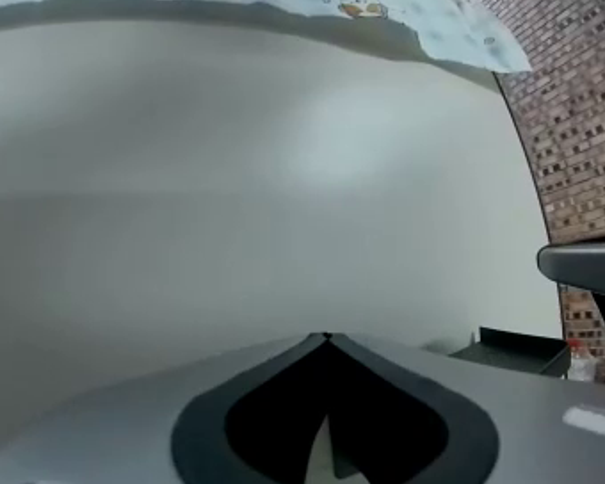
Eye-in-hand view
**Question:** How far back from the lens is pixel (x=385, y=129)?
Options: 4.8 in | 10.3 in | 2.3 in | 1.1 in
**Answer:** 10.3 in

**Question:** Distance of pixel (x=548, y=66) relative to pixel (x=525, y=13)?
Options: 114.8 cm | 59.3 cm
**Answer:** 59.3 cm

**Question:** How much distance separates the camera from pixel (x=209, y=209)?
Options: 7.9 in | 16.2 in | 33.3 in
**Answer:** 7.9 in

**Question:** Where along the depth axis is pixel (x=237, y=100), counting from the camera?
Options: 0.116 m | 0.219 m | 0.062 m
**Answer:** 0.219 m

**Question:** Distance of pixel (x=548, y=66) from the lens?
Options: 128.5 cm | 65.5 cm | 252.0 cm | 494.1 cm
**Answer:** 128.5 cm

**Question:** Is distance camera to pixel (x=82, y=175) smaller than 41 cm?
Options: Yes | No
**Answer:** Yes

